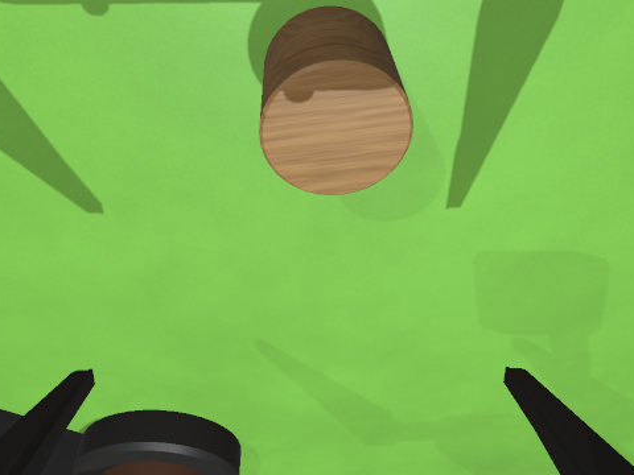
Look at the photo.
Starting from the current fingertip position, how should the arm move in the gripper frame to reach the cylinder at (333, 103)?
0.3 inches to the right; 2.7 inches up; 0.0 inches back.

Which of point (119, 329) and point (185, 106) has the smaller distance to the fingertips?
Point (185, 106).

